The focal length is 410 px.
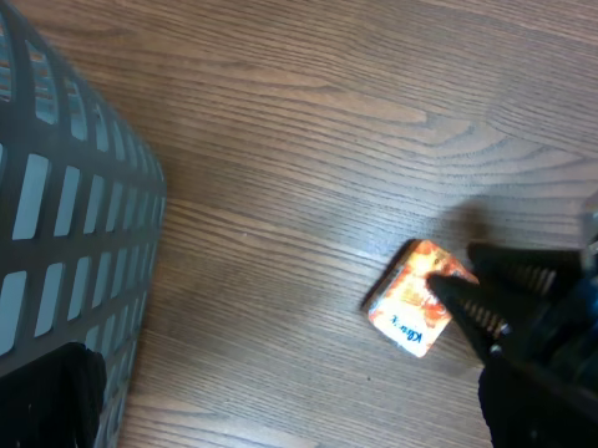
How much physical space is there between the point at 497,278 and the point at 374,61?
0.197m

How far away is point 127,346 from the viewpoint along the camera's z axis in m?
0.282

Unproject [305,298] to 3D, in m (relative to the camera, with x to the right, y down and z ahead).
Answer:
(0.005, 0.061, 0.332)

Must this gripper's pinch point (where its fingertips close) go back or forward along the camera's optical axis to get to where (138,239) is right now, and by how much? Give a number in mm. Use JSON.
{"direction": "forward", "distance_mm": 166}

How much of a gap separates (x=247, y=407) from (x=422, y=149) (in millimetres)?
257

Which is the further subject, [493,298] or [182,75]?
[182,75]

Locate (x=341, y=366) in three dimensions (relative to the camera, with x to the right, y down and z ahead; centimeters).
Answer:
(3.5, 11.7, 33.1)

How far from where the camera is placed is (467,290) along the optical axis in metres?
0.270

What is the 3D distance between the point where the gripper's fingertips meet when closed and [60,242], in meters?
0.100

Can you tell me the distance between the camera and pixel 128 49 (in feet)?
1.092

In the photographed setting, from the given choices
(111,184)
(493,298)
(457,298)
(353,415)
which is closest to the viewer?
(111,184)

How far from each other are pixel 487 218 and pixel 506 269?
0.050 m

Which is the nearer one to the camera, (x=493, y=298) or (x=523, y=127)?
(x=493, y=298)

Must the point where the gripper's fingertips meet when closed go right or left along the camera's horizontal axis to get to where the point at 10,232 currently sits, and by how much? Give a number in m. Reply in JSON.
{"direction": "left", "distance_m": 0.078}

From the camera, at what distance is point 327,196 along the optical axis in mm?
332

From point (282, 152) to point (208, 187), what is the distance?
67mm

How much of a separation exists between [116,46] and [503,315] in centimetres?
35.3

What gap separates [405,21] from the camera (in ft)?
1.096

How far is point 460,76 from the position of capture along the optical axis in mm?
334

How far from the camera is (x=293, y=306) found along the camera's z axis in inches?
13.06

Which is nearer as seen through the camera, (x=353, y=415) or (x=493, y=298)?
(x=493, y=298)

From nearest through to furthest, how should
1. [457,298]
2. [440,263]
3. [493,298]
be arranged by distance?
1. [493,298]
2. [457,298]
3. [440,263]

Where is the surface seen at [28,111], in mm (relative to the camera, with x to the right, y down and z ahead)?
(-76, -32, 111)

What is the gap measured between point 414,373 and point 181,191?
0.243 meters

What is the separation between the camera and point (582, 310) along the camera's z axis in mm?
225

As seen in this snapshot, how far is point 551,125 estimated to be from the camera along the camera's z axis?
33.3 centimetres

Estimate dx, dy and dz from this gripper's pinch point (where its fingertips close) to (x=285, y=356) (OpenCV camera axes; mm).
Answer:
(-8, 75, 237)
